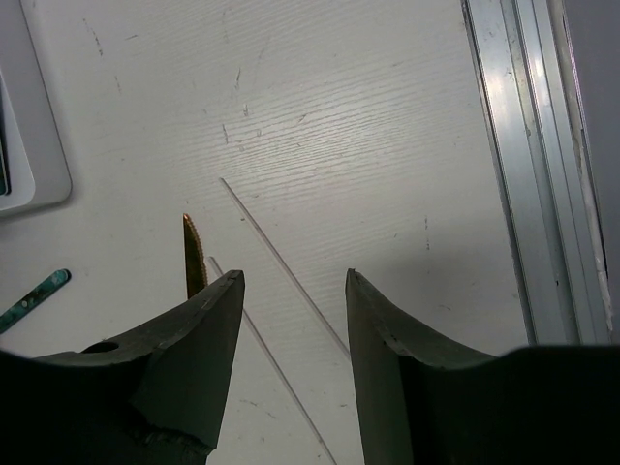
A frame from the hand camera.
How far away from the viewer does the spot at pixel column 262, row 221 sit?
From where the picture was taken, the spot at pixel column 262, row 221 is about 30.4 centimeters away.
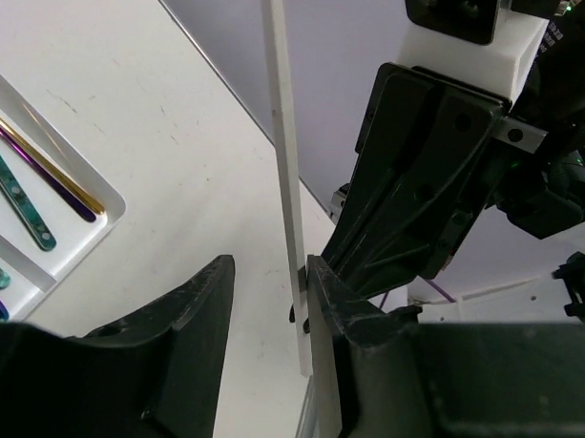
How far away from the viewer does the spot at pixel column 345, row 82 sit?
From where the picture was taken, the spot at pixel column 345, row 82 is about 66.3 centimeters away.
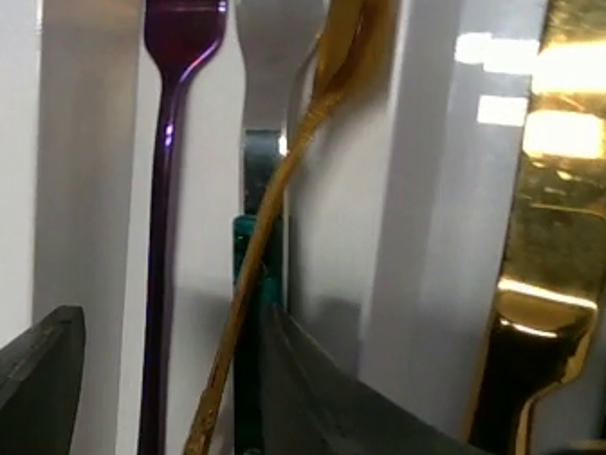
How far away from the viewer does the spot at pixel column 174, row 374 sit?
From where the picture was taken, the spot at pixel column 174, row 374 is about 18.5 centimeters away.
